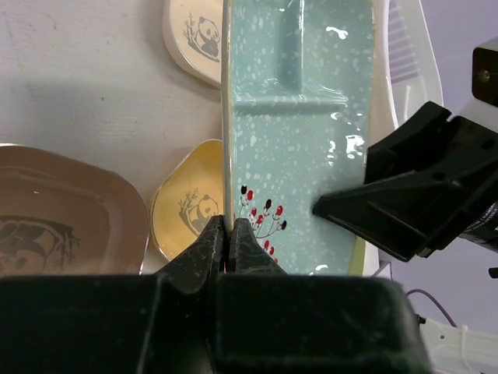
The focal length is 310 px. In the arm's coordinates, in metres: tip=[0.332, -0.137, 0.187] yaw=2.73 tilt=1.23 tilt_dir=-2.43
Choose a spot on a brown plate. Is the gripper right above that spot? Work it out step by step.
Brown plate: pixel (73, 218)
Spot straight below the gripper: (87, 226)
Offset right in the picture ≈ -0.012 m
Offset up in the picture ≈ 0.007 m
Picture right, in the arm's axes = (cos(yaw), sin(yaw)) = (cos(2.73), sin(2.73)) = (-0.916, 0.400)
Picture up, in the arm's axes = (-sin(yaw), cos(yaw)) = (-0.400, -0.916)
Move = offset right × picture right + offset up × picture up = -0.012 × (-0.916, 0.400) + 0.007 × (-0.400, -0.916) = (0.008, -0.011) m
Goal = tip + move = (0.332, -0.137) + (0.008, -0.011) = (0.340, -0.148) m
Length of the move = √(0.008² + (-0.011)²) = 0.014 m
Lined up (within 0.02 m)? 0.014 < 0.02, so yes
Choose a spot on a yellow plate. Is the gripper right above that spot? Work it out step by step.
Yellow plate: pixel (189, 198)
Spot straight below the gripper: (87, 226)
Offset right in the picture ≈ 0.107 m
Offset up in the picture ≈ 0.032 m
Picture right, in the arm's axes = (cos(yaw), sin(yaw)) = (cos(2.73), sin(2.73)) = (-0.916, 0.400)
Picture up, in the arm's axes = (-sin(yaw), cos(yaw)) = (-0.400, -0.916)
Move = offset right × picture right + offset up × picture up = 0.107 × (-0.916, 0.400) + 0.032 × (-0.400, -0.916) = (-0.111, 0.013) m
Goal = tip + move = (0.332, -0.137) + (-0.111, 0.013) = (0.221, -0.124) m
Length of the move = √((-0.111)² + 0.013²) = 0.112 m
Lined up (within 0.02 m)? 0.112 ≥ 0.02, so no
